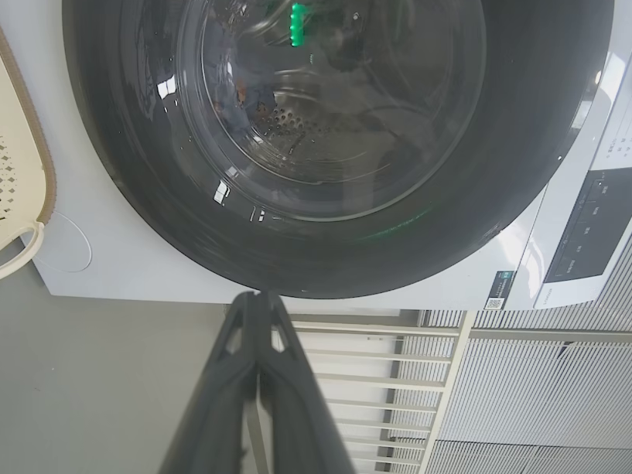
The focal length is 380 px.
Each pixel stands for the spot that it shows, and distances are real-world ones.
Query: distance between pixel x=519, y=43 and pixel x=28, y=353?
Result: The estimated distance from pixel x=28, y=353 to pixel x=519, y=43 is 69.5 centimeters.
Query: how much behind pixel x=333, y=123 is pixel x=28, y=353
Result: Relative to the camera, pixel x=28, y=353 is deeper than pixel x=333, y=123 by 8.6 centimeters.
Query: Quick one: depth of pixel x=45, y=397?
Result: Pixel x=45, y=397 lies at roughly 53.2 centimeters from the camera.
